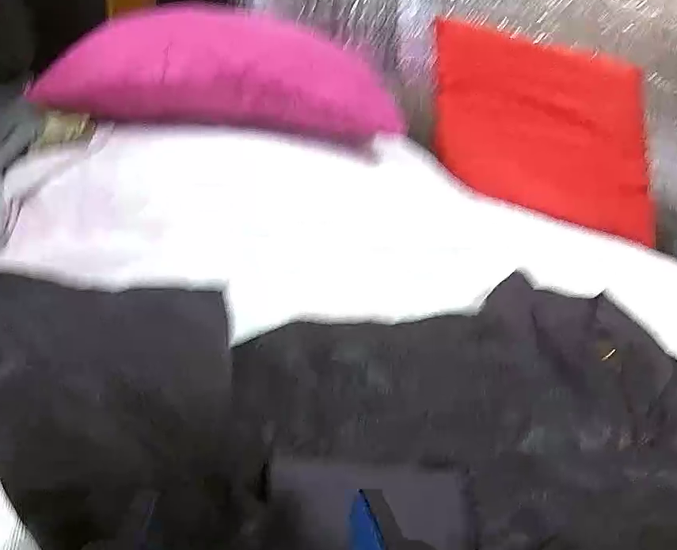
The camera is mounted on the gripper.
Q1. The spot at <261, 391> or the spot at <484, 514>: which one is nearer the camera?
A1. The spot at <484, 514>

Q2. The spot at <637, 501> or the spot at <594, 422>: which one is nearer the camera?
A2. The spot at <637, 501>

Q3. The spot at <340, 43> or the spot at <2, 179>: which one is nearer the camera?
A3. The spot at <2, 179>

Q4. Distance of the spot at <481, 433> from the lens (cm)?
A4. 24.0 cm

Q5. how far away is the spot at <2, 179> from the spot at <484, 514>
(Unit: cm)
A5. 54.6 cm

